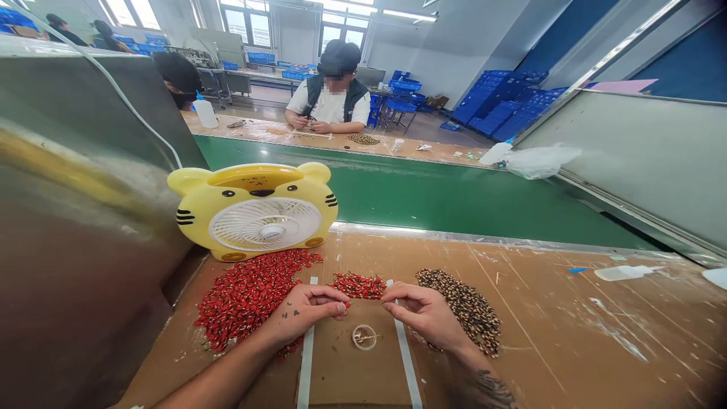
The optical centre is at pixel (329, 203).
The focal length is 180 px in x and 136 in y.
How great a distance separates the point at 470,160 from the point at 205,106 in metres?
1.487

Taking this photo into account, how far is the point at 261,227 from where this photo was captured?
29.6 cm

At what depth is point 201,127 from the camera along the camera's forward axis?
930 mm

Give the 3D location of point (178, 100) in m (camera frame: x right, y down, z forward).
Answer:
(-1.079, -0.976, 1.273)

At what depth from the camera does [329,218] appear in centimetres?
34.8

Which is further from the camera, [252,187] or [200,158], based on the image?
[200,158]

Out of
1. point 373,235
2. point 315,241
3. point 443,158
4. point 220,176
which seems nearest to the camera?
point 220,176

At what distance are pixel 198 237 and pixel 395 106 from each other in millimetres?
3747

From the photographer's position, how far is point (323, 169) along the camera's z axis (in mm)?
268

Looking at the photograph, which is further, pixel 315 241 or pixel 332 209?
pixel 315 241

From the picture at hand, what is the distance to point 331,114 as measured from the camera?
3.896 ft

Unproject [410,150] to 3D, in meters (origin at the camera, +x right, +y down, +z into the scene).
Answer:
(0.478, -0.405, 1.038)

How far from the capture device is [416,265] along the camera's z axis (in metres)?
0.441

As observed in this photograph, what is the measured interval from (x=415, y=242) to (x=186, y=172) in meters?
0.535

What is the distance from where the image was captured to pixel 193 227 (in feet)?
0.861

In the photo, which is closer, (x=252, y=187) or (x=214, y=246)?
(x=252, y=187)

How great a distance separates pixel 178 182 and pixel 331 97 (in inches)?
49.49

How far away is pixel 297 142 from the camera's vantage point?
3.101 feet

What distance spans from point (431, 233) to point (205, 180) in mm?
574

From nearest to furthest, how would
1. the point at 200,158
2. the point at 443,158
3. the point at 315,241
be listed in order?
1. the point at 200,158
2. the point at 315,241
3. the point at 443,158

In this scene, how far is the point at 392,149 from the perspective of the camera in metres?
1.016

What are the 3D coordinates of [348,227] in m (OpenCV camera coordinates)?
(0.055, 0.092, 0.510)

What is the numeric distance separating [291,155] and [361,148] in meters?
0.418
